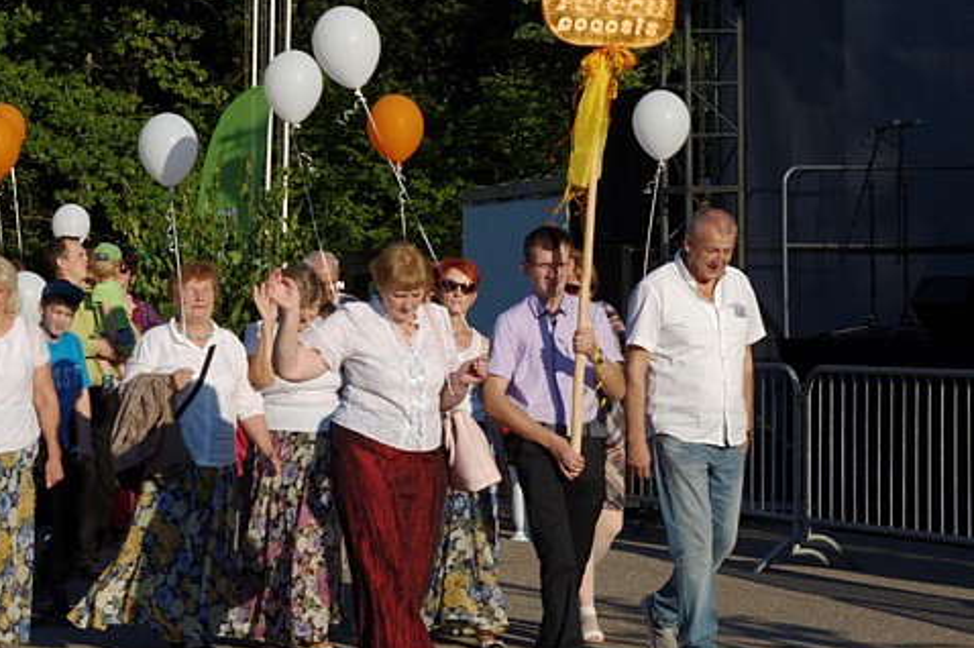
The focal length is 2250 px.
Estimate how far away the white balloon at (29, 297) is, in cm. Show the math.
Edge pixels: (31, 271), (31, 325)
True size ≈ 35.4 cm
Size in the image = 325 - 271 = 54 px
Depth = focal length * true size / size in the image = 2250 * 35.4 / 54 = 1475.0 cm
